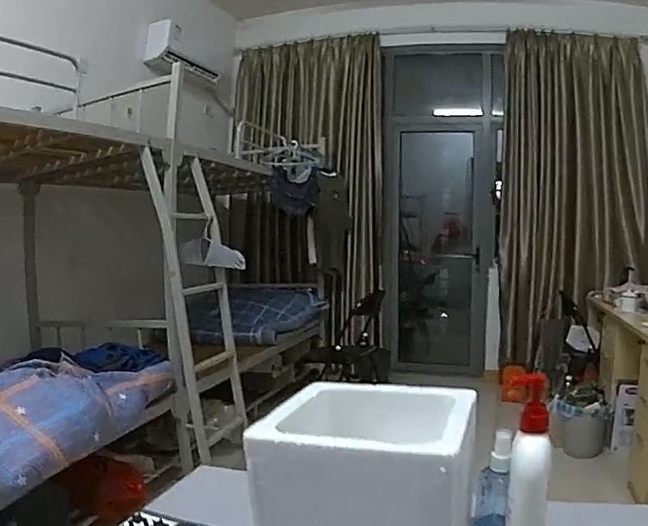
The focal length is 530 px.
the spot at pixel 107,204 camera depth ... 3.12 meters.
blue spray bottle position in the image ... 492,503
white foam box in view ... True.
